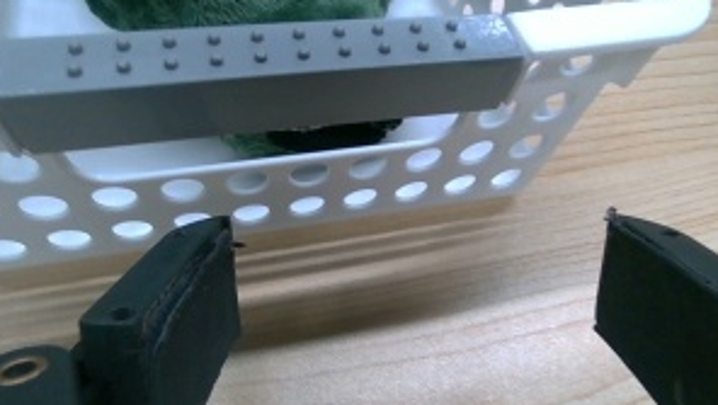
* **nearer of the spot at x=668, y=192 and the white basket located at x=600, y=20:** the white basket located at x=600, y=20
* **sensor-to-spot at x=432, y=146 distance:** 12.4 centimetres
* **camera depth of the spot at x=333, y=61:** 8.0 centimetres
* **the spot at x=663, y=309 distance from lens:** 8.0 centimetres
